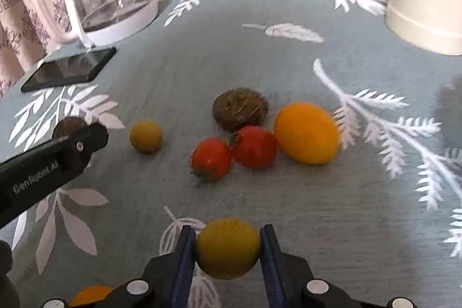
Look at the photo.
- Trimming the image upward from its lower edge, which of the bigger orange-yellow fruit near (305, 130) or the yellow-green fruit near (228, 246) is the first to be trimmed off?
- the yellow-green fruit
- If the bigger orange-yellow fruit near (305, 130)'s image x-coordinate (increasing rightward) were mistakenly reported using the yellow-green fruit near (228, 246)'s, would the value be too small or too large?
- too small
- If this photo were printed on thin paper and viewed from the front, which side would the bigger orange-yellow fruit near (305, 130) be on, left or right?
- right
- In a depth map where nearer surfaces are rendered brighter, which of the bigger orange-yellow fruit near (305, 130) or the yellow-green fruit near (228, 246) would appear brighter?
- the yellow-green fruit
